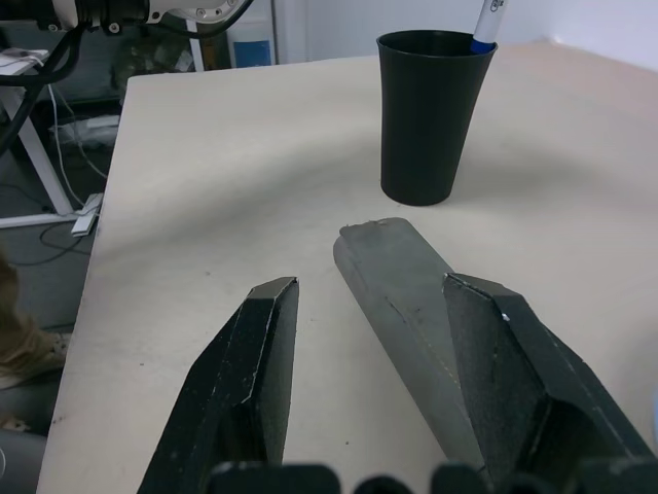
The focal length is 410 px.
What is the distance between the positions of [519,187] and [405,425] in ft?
0.786

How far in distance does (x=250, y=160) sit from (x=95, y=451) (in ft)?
0.906

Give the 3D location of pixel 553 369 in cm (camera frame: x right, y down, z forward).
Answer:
(3.6, 1.9, 6.3)

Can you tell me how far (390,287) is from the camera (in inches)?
8.23

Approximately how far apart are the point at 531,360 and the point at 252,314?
0.157 feet

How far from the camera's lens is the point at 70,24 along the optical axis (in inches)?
9.43

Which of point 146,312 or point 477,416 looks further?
point 146,312

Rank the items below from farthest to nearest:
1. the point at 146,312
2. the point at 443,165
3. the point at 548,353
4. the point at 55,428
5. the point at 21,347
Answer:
1. the point at 21,347
2. the point at 443,165
3. the point at 146,312
4. the point at 55,428
5. the point at 548,353

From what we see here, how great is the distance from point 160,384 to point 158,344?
0.087ft

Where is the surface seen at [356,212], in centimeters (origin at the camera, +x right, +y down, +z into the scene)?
(2.5, -2.7, 31.6)

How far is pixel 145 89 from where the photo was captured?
573 millimetres

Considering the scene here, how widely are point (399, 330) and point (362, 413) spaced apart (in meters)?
0.042

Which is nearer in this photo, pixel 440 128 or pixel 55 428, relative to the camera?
pixel 55 428

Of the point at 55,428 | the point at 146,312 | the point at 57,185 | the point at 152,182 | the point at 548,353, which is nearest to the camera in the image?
the point at 548,353

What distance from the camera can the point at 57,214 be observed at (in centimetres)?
138.2

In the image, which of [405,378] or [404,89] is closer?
[405,378]

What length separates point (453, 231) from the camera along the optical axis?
11.53 inches

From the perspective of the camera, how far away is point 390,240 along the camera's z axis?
240 millimetres

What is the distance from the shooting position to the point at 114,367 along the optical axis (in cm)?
21.0

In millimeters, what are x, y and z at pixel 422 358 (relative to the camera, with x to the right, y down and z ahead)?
(44, 49, 180)

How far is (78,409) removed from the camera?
19.2 cm

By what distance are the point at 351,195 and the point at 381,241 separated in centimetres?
10.5

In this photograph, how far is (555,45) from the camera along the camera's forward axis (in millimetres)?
731
